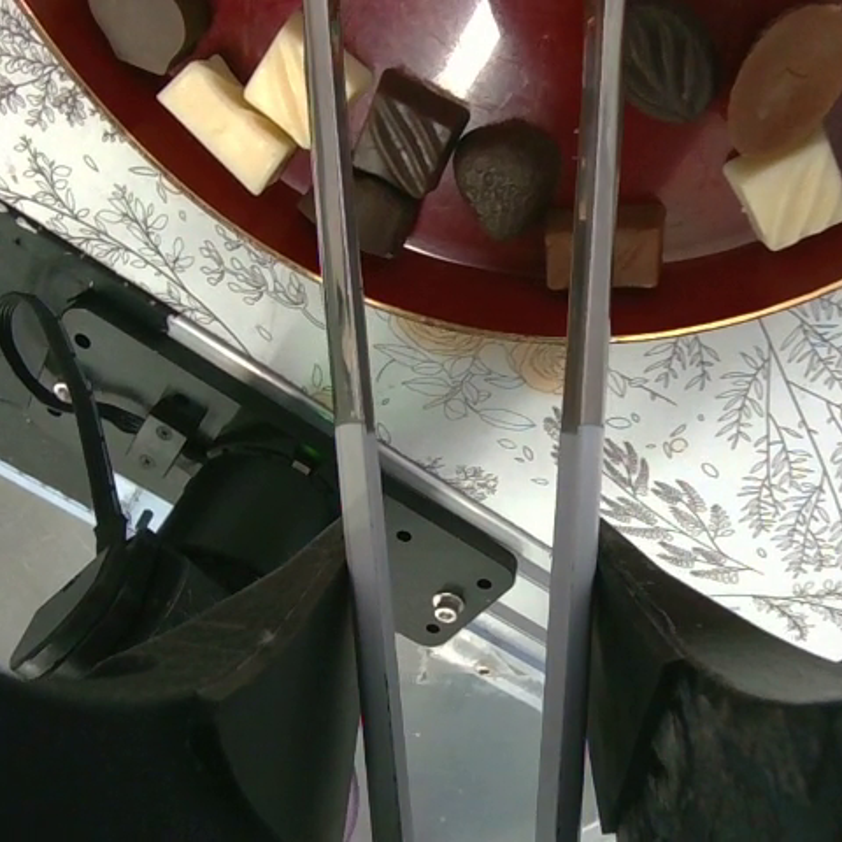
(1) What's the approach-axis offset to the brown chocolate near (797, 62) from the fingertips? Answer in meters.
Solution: 0.101m.
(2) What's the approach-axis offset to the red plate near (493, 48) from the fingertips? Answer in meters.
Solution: 0.128m.
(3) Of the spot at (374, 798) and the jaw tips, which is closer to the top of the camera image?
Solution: The jaw tips.
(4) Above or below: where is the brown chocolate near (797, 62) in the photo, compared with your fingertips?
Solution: Above.
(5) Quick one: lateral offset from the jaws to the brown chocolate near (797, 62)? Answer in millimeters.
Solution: Right 77mm.
